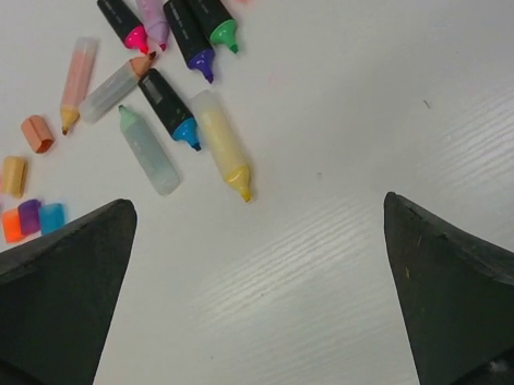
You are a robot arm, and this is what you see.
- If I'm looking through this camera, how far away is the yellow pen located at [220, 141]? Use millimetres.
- 355 millimetres
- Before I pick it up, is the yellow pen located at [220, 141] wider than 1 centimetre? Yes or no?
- Yes
